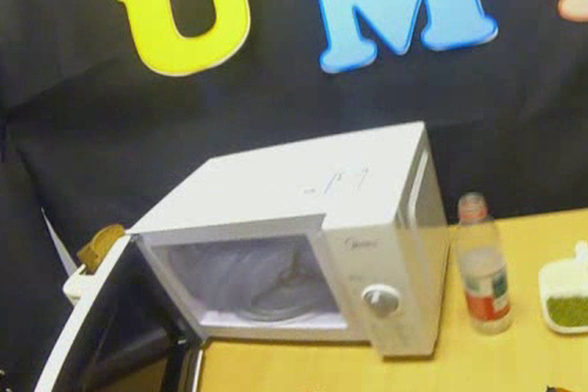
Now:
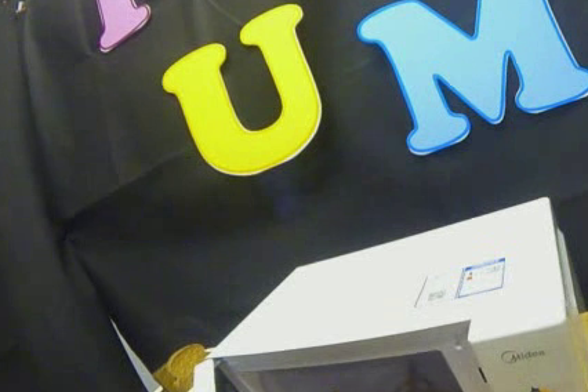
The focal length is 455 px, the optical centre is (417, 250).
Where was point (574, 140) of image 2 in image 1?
[466, 78]
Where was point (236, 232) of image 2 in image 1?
[160, 126]
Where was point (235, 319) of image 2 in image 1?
[149, 204]
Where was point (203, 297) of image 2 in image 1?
[125, 183]
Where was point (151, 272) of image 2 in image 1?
[81, 160]
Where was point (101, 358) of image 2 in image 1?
[28, 240]
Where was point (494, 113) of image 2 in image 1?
[400, 45]
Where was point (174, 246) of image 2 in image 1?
[104, 137]
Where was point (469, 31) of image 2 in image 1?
out of view
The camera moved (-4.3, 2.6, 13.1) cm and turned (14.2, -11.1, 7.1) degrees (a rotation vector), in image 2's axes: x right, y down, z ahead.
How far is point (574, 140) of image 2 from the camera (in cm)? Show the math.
Same point in image 1: (466, 78)
Lens distortion: too large to triangulate
Depth by eye: about 68.3 cm
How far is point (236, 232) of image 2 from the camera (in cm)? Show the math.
Same point in image 1: (160, 126)
Lens distortion: too large to triangulate
Depth by eye: about 86.0 cm
